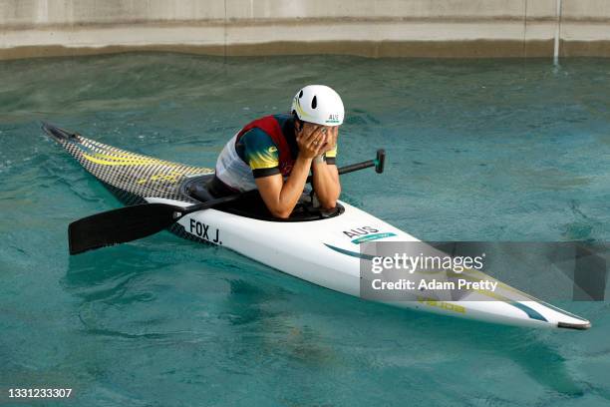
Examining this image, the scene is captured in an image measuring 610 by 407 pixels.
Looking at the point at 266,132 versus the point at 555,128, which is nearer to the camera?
the point at 266,132

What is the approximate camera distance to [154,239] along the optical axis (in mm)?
12266

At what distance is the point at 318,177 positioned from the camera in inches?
420

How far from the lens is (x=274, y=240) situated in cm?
1065

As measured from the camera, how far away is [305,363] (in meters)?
9.16

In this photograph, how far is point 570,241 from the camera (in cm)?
1209

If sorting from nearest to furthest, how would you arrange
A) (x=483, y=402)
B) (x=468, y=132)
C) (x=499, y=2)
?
(x=483, y=402) < (x=468, y=132) < (x=499, y=2)

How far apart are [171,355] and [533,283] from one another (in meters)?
2.49

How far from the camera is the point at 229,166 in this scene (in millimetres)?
11195

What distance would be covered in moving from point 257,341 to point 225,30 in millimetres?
12709

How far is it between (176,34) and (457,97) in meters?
4.26

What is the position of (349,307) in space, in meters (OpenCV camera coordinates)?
(0.26, 0.60, 10.26)

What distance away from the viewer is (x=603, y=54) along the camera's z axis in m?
22.0

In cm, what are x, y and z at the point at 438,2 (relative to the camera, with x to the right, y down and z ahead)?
(164, -247, 2173)

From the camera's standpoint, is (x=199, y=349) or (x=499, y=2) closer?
(x=199, y=349)

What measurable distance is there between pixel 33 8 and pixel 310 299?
37.8ft

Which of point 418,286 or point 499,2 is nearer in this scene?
point 418,286

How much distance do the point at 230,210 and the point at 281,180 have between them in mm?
855

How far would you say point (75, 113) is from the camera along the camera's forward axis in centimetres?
1847

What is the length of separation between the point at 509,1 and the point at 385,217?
30.1 ft

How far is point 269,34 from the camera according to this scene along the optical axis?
22.1m

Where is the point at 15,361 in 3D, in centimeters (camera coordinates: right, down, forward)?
(-151, 82, 923)

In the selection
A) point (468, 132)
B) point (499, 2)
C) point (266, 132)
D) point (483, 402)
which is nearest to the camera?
point (483, 402)
